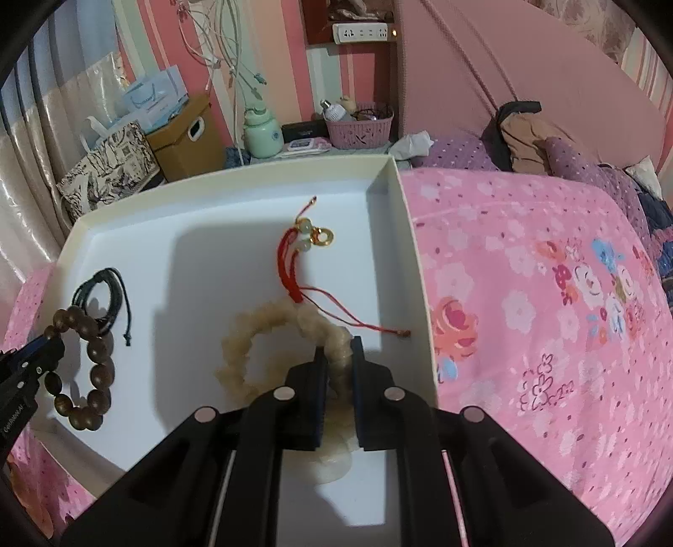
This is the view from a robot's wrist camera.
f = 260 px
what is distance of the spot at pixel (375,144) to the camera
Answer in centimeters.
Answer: 68
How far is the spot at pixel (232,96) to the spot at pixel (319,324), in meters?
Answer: 0.81
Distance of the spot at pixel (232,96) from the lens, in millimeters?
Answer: 600
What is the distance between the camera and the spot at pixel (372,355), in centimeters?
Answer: 13
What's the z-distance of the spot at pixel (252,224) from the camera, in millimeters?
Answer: 178
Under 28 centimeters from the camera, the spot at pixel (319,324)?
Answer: yes
